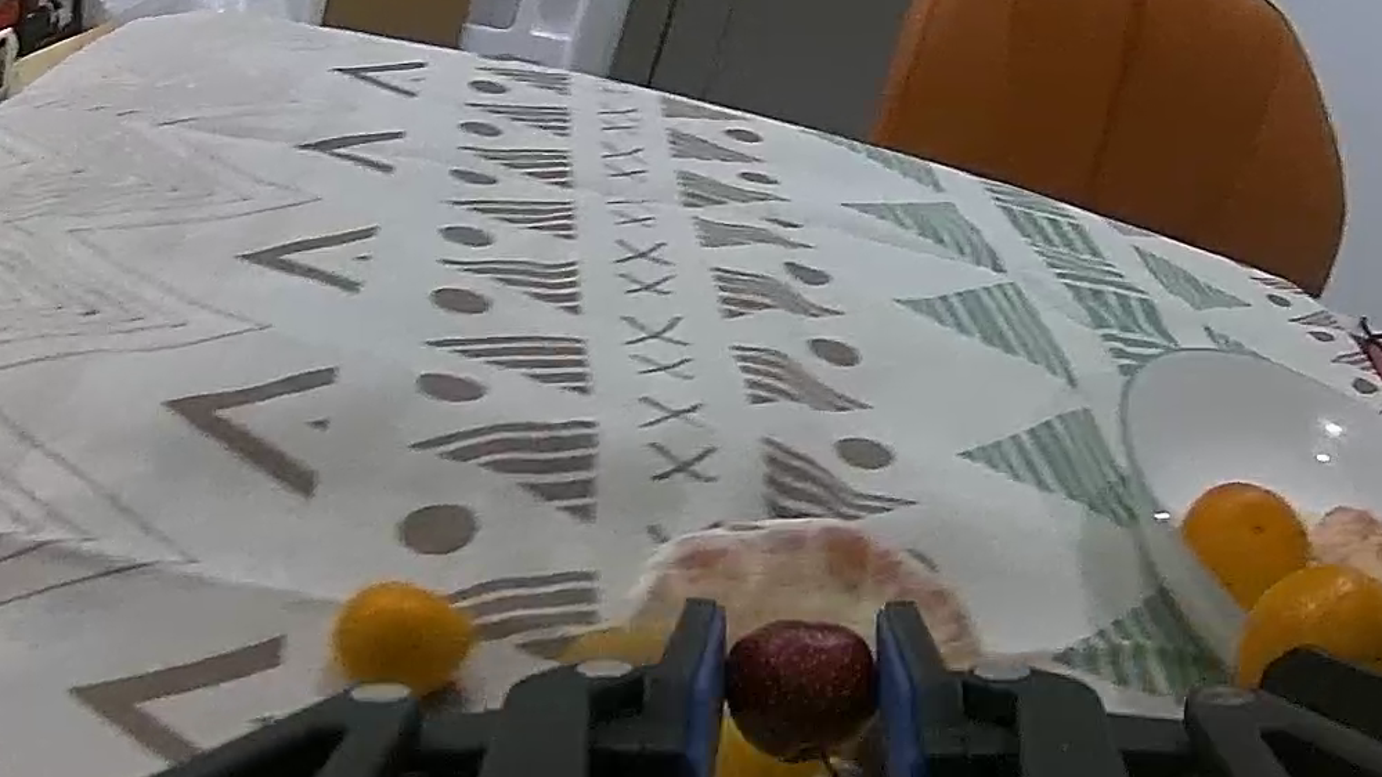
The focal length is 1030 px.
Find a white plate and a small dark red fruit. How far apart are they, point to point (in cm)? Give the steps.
White plate: pixel (1207, 415), depth ≈ 35.8 cm
Small dark red fruit: pixel (800, 683), depth ≈ 12.7 cm
Offset in the image plane ≈ 14.9 cm
Depth offset = 35.8 - 12.7 = 23.1 cm
Distance = √(offset in the image plane² + depth offset²) = √(14.9² + 23.1²) = 27.5 cm
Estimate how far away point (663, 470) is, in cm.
26.7
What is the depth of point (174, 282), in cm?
26.2
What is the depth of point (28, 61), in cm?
121.0
